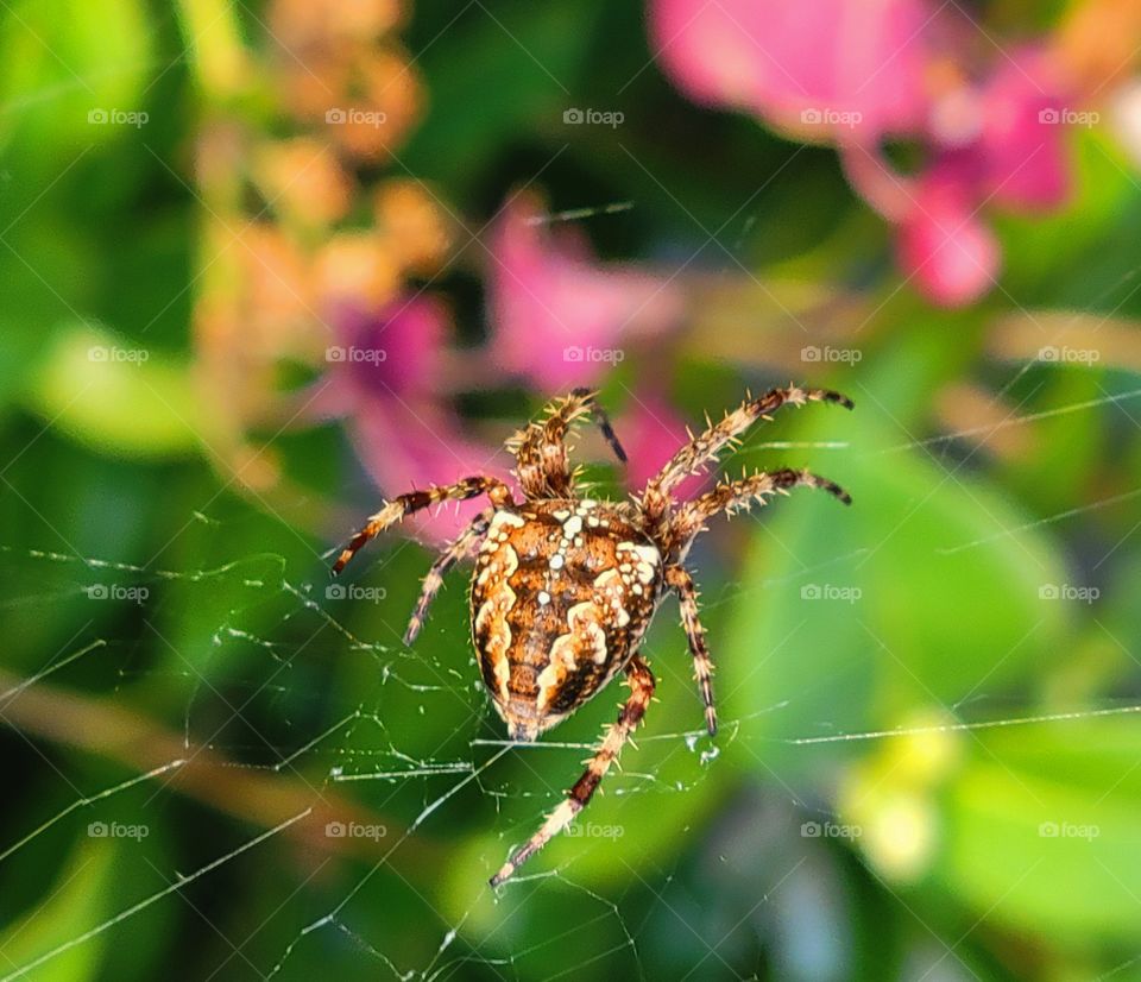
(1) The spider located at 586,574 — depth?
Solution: 2.7 inches
